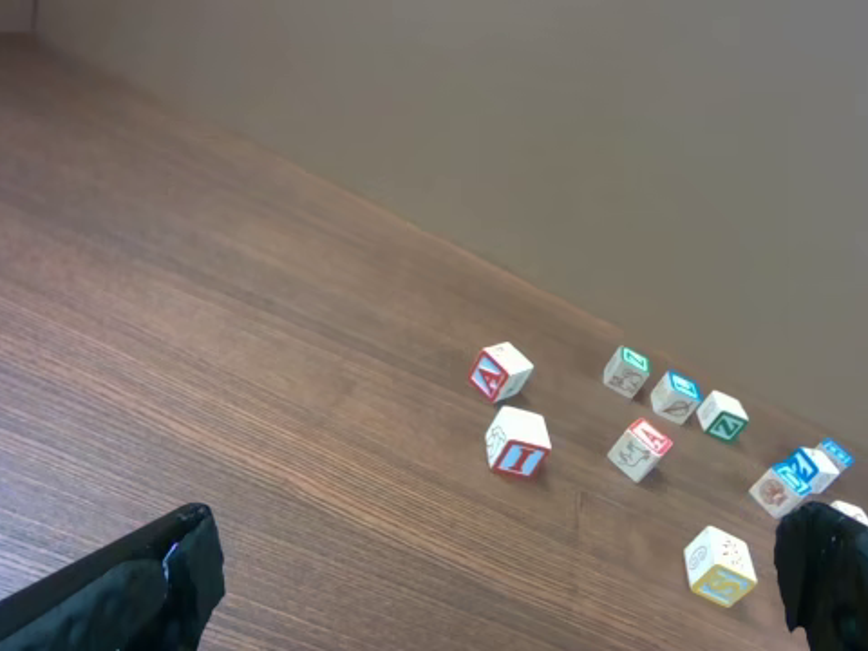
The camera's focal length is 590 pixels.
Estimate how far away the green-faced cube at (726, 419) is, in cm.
51.1
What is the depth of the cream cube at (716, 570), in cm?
36.6
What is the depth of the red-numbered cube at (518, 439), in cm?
36.1
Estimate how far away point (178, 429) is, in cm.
28.5
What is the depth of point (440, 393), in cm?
40.3
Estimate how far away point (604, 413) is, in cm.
48.2
